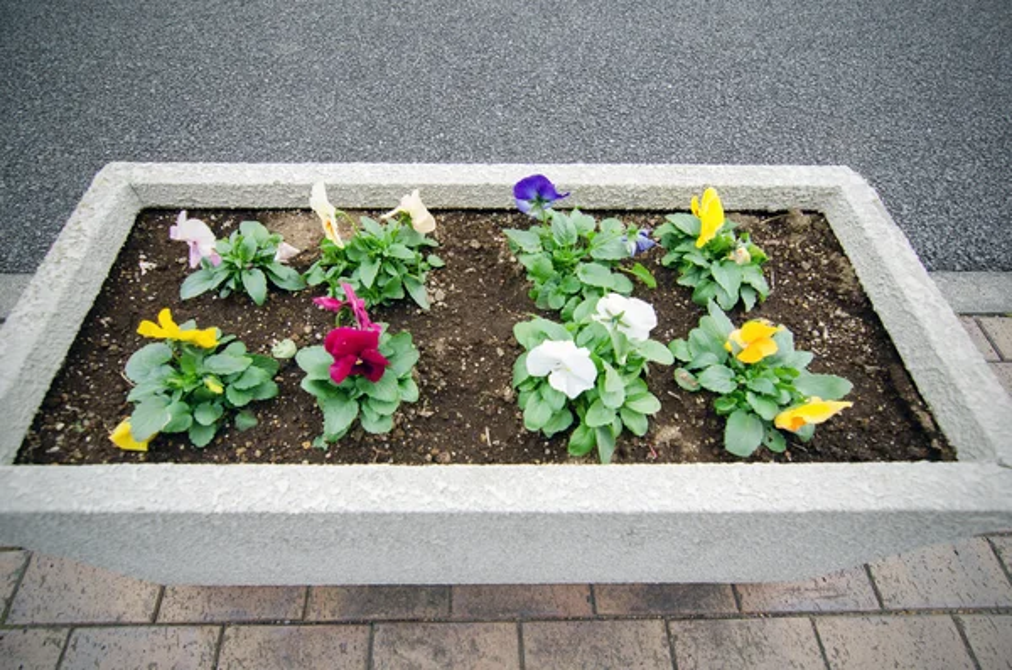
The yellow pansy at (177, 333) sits 0.738 metres from the camera.
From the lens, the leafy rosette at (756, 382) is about 0.783 metres away.
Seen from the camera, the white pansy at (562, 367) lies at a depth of 0.746 metres.
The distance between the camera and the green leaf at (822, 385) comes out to 0.799 metres.
